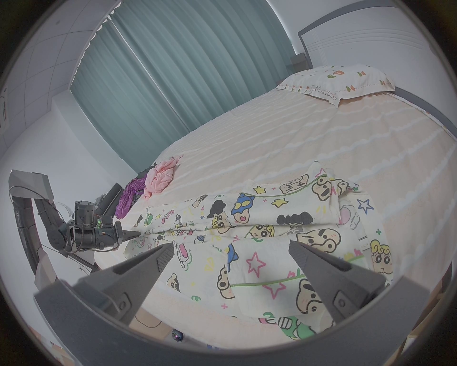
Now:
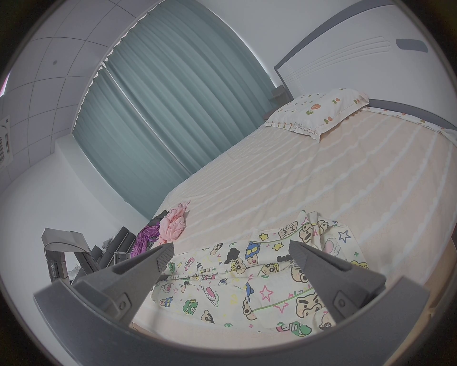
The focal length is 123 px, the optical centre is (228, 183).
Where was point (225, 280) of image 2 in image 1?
[203, 237]
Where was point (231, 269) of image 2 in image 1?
[212, 226]
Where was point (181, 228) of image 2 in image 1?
[168, 180]
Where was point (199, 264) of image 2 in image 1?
[178, 217]
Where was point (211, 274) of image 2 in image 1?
[188, 230]
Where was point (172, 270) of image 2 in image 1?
[147, 222]
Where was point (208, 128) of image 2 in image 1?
[215, 84]
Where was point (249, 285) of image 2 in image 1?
[233, 247]
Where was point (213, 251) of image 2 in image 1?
[196, 203]
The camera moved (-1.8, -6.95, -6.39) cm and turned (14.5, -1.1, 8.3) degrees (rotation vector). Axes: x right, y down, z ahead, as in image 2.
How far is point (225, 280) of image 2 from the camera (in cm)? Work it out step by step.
In image 1: (203, 237)
Lens distortion: too large to triangulate
Depth by eye ~ 23.1 cm
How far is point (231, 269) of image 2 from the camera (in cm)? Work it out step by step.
In image 1: (212, 226)
Lens distortion: too large to triangulate
Depth by eye ~ 26.3 cm
